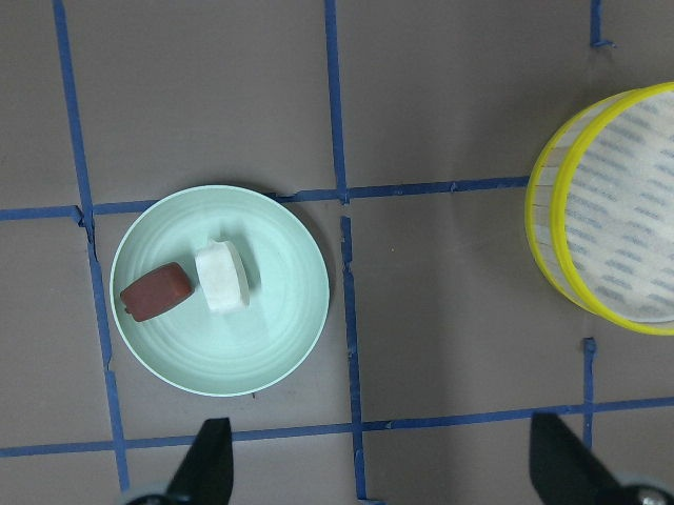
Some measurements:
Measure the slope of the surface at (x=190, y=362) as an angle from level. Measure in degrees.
23 degrees.
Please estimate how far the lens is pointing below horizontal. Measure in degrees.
82 degrees.
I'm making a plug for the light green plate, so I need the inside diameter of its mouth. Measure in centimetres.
19.1 centimeters.
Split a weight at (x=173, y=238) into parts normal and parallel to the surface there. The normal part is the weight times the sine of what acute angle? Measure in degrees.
78 degrees.
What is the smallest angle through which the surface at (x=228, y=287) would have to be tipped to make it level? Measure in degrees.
10 degrees.
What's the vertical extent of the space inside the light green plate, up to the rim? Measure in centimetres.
2.4 centimeters.
